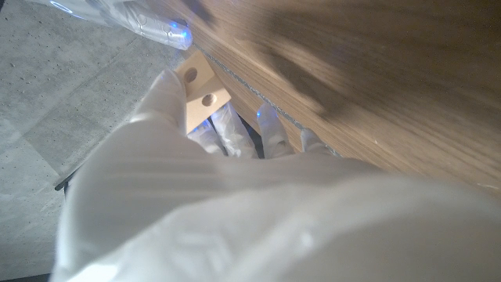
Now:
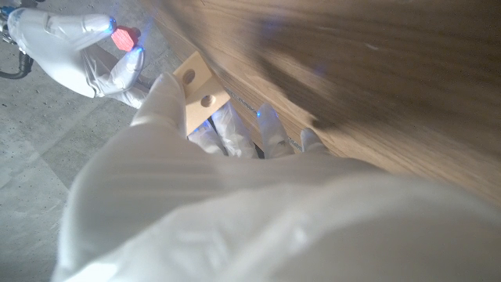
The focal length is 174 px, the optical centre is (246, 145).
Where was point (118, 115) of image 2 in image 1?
[104, 94]
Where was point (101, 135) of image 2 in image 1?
[87, 114]
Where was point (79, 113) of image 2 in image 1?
[61, 91]
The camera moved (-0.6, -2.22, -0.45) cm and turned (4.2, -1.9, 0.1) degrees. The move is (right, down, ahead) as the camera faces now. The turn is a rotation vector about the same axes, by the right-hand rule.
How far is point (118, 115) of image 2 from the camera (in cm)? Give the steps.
Same point in image 1: (104, 94)
Lens distortion: small
With the camera's turn undone = (104, 94) rotated by (-4.2, 1.9, -0.1) degrees = (116, 109)
Shift in y = 109 - 115 = -6 px, too small to triangulate
Estimated depth ≈ 80.5 cm
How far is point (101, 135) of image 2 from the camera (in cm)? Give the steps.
Same point in image 1: (87, 114)
Lens distortion: small
With the camera's turn undone = (87, 114) rotated by (-4.2, 1.9, -0.1) degrees = (99, 128)
Shift in y = 128 - 135 = -7 px, too small to triangulate
Estimated depth ≈ 81.1 cm
